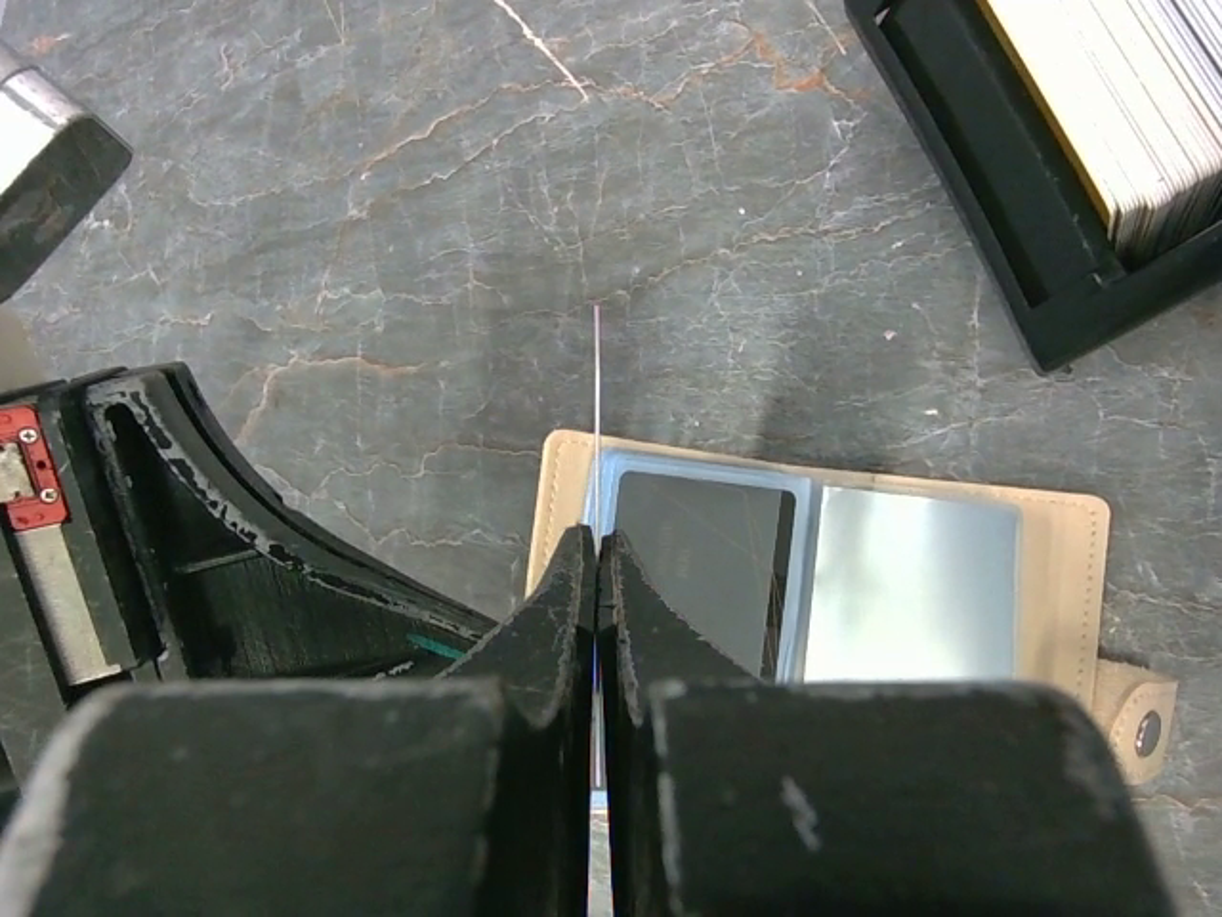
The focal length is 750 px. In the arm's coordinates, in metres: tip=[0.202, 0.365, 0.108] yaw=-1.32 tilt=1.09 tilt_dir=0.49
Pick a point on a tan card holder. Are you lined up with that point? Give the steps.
Tan card holder: at (1096, 593)
Going straight down, the gripper lands at: (721, 558)
Gap right in the picture ≈ 0.098 m
Gap up in the picture ≈ -0.011 m
Picture right, in the arm's axes = (cos(yaw), sin(yaw)) = (cos(-1.32), sin(-1.32)) = (0.248, -0.969)
Picture up, in the arm's axes = (-sin(yaw), cos(yaw)) = (0.969, 0.248)
Move = gap right * picture right + gap up * picture up = 0.098 * (0.248, -0.969) + (-0.011) * (0.969, 0.248) = (0.014, -0.098) m
New position = tip + move = (0.202, 0.365) + (0.014, -0.098) = (0.216, 0.267) m
Distance to move = sqrt(0.014^2 + (-0.098)^2) = 0.099 m
Lined up (within 0.02 m)? 0.099 >= 0.02, so no
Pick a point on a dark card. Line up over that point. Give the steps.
Dark card: at (697, 564)
Going straight down, the gripper lands at: (721, 558)
Gap right in the picture ≈ -0.008 m
Gap up in the picture ≈ -0.002 m
Picture right, in the arm's axes = (cos(yaw), sin(yaw)) = (cos(-1.32), sin(-1.32)) = (0.248, -0.969)
Picture up, in the arm's axes = (-sin(yaw), cos(yaw)) = (0.969, 0.248)
Move = gap right * picture right + gap up * picture up = -0.008 * (0.248, -0.969) + (-0.002) * (0.969, 0.248) = (-0.004, 0.007) m
New position = tip + move = (0.202, 0.365) + (-0.004, 0.007) = (0.198, 0.372) m
Distance to move = sqrt((-0.004)^2 + 0.007^2) = 0.008 m
Lined up before moving (within 0.02 m)? 0.008 < 0.02, so yes
